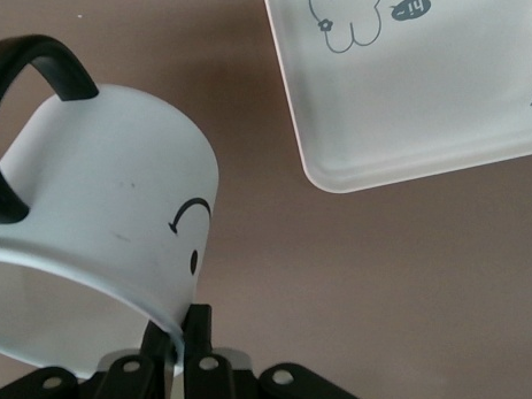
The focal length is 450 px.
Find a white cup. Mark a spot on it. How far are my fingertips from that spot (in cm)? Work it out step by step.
Where the fingertips would meet: pixel (182, 329), depth ≈ 16.4 cm
White cup: pixel (95, 202), depth ≈ 13.3 cm
Forward = object depth − fingertip depth = 13.3 − 16.4 = -3.1 cm
Right of the fingertips ≈ -2.4 cm
Down from the fingertips ≈ -5.0 cm
Distance = √(forward² + right² + down²) = √((-3.1)² + (-2.4)² + (-5.0)²) = 6.4 cm
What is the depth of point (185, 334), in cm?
13.8
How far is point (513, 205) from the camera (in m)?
0.397
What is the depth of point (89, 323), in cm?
19.0
